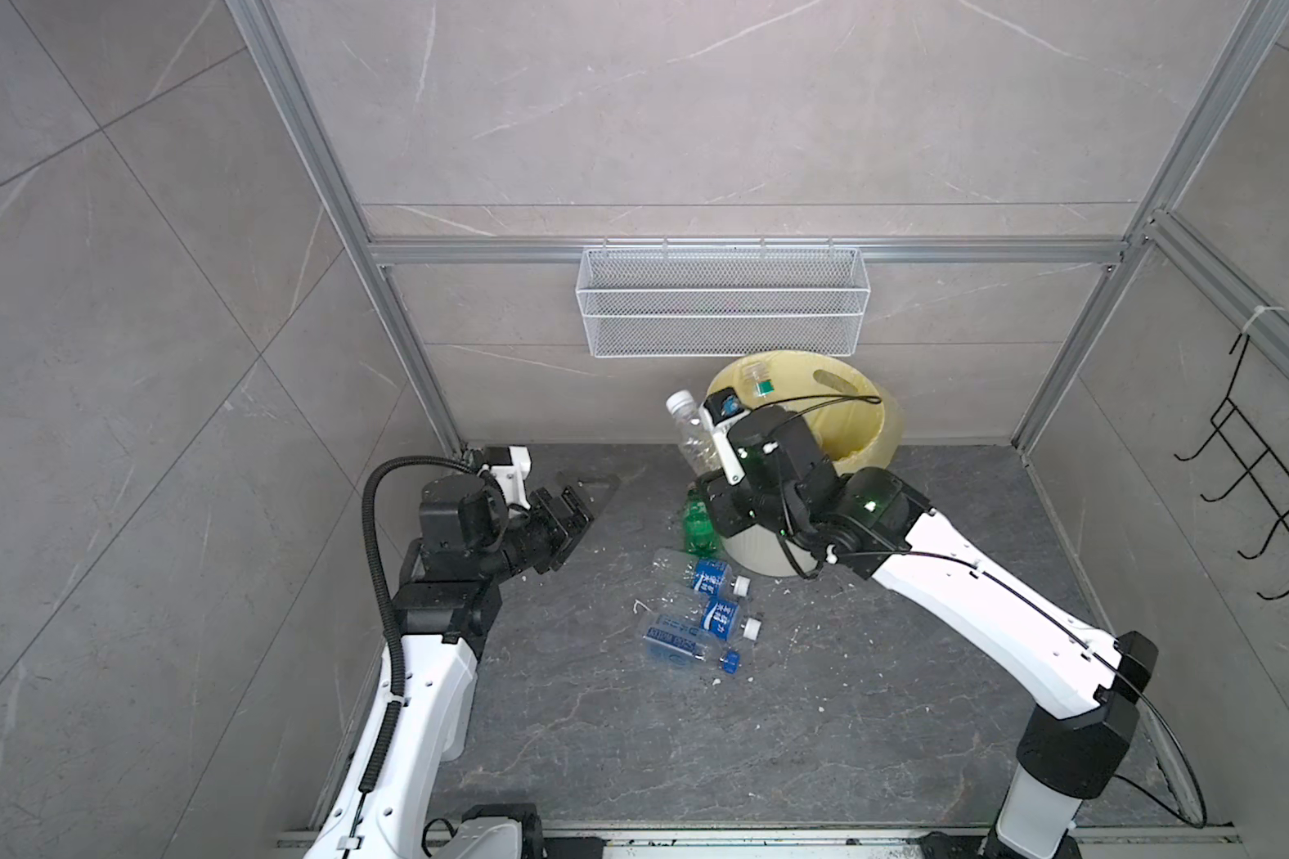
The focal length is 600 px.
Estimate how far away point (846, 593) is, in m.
1.010
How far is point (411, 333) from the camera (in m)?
1.051
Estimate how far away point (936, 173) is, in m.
0.867
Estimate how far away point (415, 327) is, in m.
1.063
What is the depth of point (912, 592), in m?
0.484
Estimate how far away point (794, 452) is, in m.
0.496
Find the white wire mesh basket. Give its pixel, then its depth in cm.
(615, 304), 90.8 cm
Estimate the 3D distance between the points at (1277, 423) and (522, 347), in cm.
111.4
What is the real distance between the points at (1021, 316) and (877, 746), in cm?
76.6
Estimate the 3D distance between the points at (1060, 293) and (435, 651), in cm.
108.4
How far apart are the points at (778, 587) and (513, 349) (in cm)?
64.2
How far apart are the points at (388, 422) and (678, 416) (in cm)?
61.4
